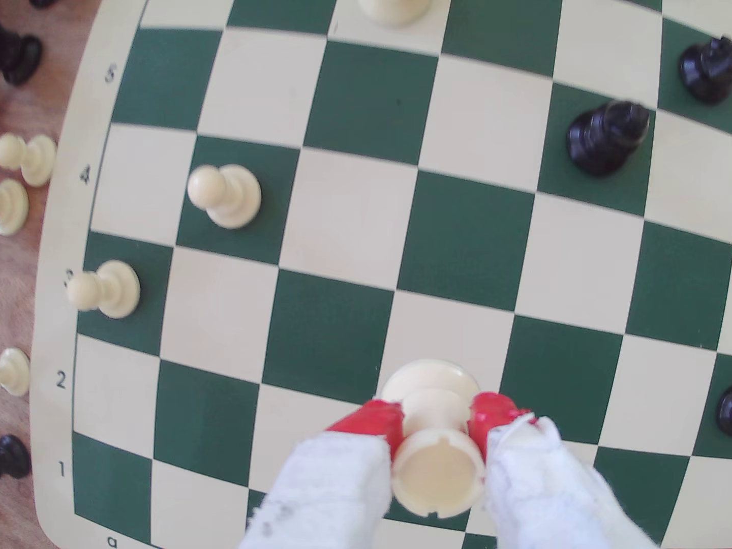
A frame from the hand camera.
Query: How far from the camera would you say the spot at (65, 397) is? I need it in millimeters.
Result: 206
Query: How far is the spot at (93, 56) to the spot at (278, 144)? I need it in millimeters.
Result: 87
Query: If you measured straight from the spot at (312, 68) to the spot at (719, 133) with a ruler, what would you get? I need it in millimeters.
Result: 140
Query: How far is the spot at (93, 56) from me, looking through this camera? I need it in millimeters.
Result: 200
